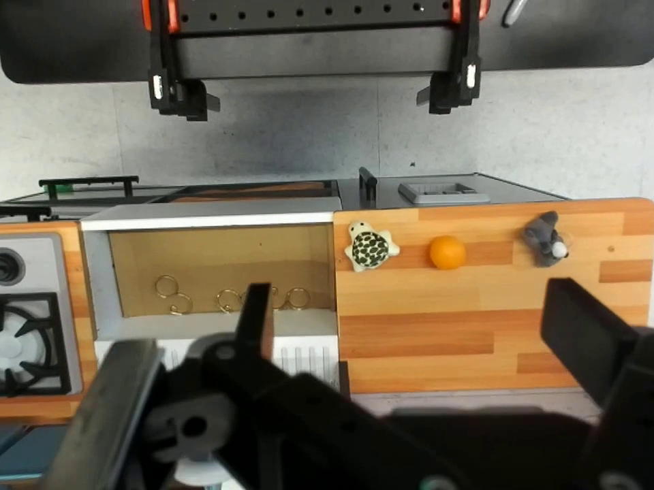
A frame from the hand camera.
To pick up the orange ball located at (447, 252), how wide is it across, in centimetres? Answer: Somewhere near 4.5 centimetres.
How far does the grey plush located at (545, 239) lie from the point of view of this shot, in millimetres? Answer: It's roughly 596 millimetres from the lens.
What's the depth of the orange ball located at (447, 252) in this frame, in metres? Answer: About 0.611 metres.
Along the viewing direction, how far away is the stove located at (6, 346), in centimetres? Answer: Somewhere near 65.8 centimetres.
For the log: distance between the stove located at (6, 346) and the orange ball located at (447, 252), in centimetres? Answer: Straight line: 58.4 centimetres.
